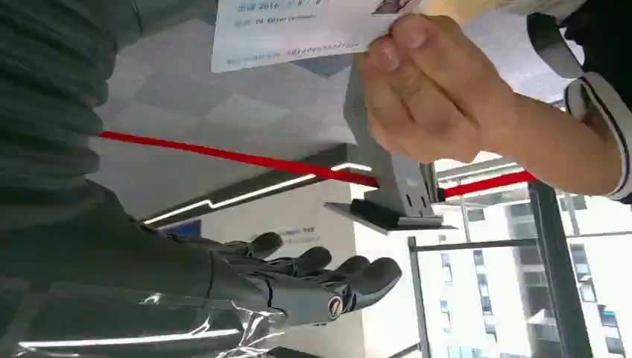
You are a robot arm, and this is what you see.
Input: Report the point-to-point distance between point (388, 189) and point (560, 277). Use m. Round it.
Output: 2.4 meters
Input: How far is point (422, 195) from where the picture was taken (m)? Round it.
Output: 1.3 meters
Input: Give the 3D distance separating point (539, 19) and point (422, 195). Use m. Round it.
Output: 0.7 meters
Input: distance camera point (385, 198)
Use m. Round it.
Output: 1.2 meters
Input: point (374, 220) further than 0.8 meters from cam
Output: Yes
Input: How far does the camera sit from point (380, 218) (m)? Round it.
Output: 1.1 meters
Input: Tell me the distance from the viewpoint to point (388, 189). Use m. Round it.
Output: 1.2 meters
